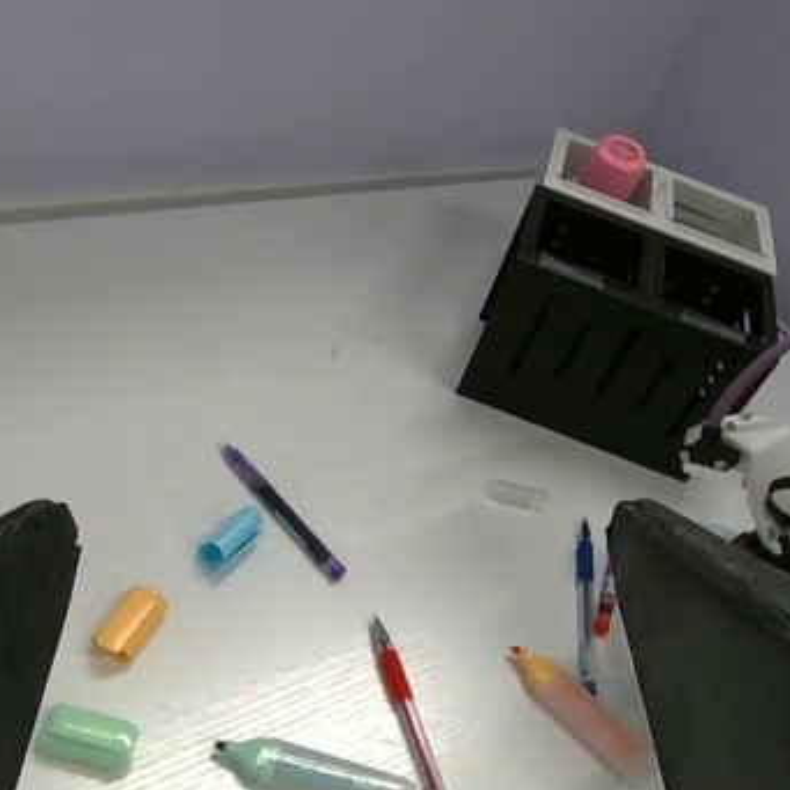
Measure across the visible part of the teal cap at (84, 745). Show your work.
Real size ≈ 2.5 cm
Edge pixels: (78, 766), (96, 711)
Size in the image = sqrt((96 - 78)^2 + (766 - 711)^2) = 58 px
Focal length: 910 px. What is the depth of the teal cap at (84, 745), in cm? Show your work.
Distance = focal length * real size / size in the image = 910 * 2.5 / 58 = 39.2 cm
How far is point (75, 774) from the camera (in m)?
0.418
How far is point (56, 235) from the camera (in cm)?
68.0
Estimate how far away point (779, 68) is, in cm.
87.2
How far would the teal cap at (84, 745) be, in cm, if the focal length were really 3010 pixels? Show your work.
Distance = focal length * real size / size in the image = 3010 * 2.5 / 58 = 129.7 cm
